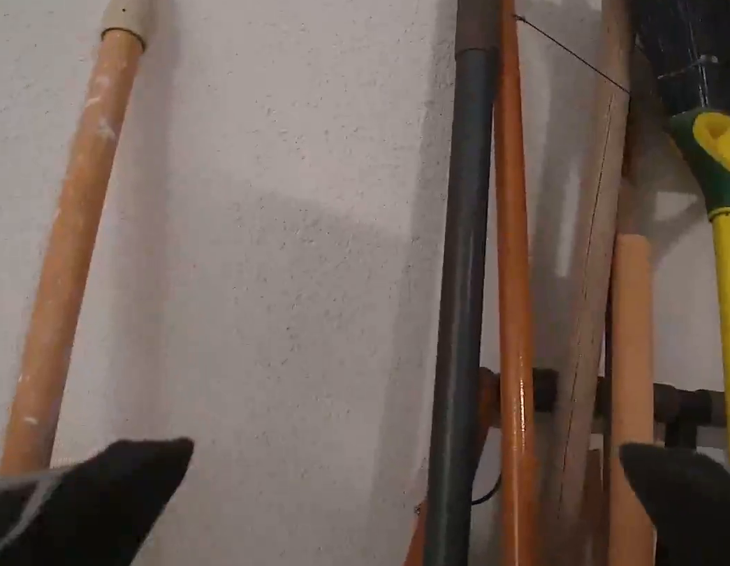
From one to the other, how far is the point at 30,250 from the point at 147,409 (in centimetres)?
12.2

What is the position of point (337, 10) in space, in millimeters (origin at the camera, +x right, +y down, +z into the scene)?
(-22, -210, 513)

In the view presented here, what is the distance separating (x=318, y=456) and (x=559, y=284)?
0.858 ft

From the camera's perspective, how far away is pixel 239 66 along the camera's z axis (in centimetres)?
47.6

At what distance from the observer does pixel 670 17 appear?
1.663 ft

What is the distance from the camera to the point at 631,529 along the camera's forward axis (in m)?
0.448

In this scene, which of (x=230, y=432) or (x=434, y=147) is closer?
(x=230, y=432)

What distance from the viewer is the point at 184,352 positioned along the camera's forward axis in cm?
44.8

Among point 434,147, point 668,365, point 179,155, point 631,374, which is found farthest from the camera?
point 668,365

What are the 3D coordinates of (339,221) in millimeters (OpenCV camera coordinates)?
(-19, -45, 503)

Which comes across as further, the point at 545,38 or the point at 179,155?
the point at 545,38

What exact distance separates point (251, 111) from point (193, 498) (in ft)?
0.876

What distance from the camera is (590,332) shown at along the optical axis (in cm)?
50.5

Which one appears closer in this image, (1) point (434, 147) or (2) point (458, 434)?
(2) point (458, 434)

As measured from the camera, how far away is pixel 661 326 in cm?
64.4

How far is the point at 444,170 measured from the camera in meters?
0.546

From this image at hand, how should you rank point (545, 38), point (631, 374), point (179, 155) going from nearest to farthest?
point (179, 155) < point (631, 374) < point (545, 38)

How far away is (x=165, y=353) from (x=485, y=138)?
0.271 m

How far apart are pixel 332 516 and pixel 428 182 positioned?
10.43 inches

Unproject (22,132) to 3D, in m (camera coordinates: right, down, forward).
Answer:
(-0.213, -0.093, 0.413)

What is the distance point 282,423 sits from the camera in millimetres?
475

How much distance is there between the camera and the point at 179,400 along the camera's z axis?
1.460 feet

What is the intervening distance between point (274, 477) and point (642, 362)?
280 mm
